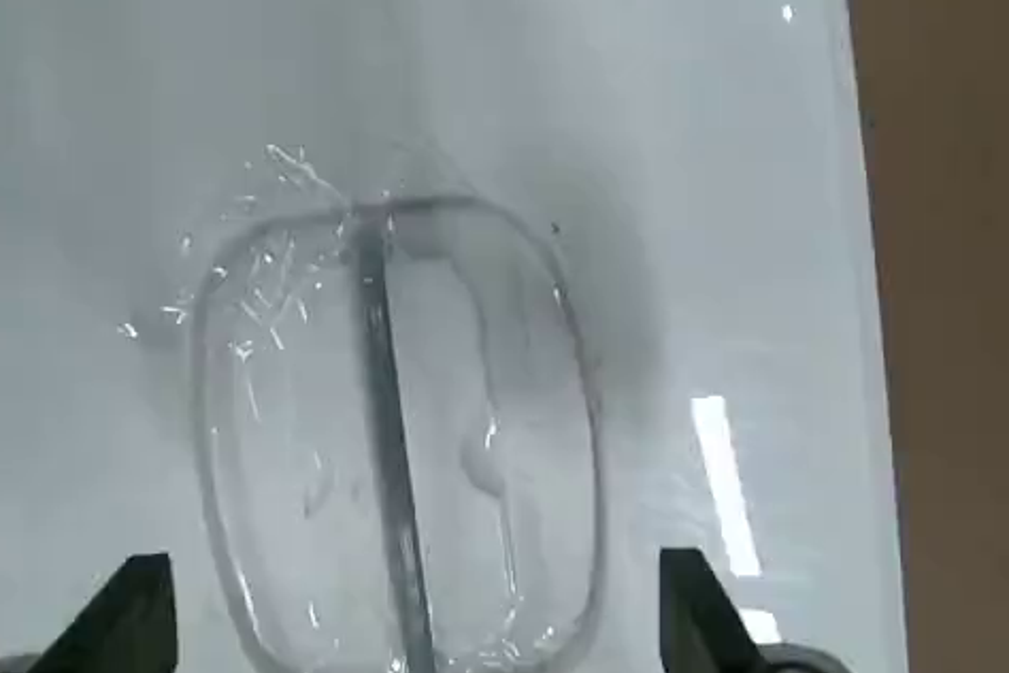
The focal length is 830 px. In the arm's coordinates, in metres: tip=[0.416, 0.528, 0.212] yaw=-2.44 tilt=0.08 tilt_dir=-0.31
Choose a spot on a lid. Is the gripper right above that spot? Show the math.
Lid: at (62, 286)
Going straight down, the gripper lands at: (441, 489)
Error right in the picture ≈ -0.091 m
Error up in the picture ≈ 0.049 m
Picture right, in the arm's axes = (cos(yaw), sin(yaw)) = (cos(-2.44), sin(-2.44)) = (-0.764, -0.645)
Picture up, in the arm's axes = (-sin(yaw), cos(yaw)) = (0.645, -0.764)
Move = error right · picture right + error up · picture up = -0.091 · (-0.764, -0.645) + 0.049 · (0.645, -0.764) = (0.101, 0.021) m
Goal = tip + move = (0.416, 0.528) + (0.101, 0.021) = (0.517, 0.549) m
Distance to move = √(0.101² + 0.021²) = 0.103 m
Lined up (within 0.02 m)? 0.103 ≥ 0.02, so no
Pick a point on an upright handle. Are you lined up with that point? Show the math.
Upright handle: at (392, 478)
Going straight down, the gripper lands at: (441, 489)
Error right in the picture ≈ -0.012 m
Error up in the picture ≈ 0.003 m
Picture right, in the arm's axes = (cos(yaw), sin(yaw)) = (cos(-2.44), sin(-2.44)) = (-0.764, -0.645)
Picture up, in the arm's axes = (-sin(yaw), cos(yaw)) = (0.645, -0.764)
Move = error right · picture right + error up · picture up = -0.012 · (-0.764, -0.645) + 0.003 · (0.645, -0.764) = (0.011, 0.005) m
Goal = tip + move = (0.416, 0.528) + (0.011, 0.005) = (0.427, 0.533) m
Distance to move = √(0.011² + 0.005²) = 0.012 m
Lined up (within 0.02 m)? 0.012 < 0.02, so yes
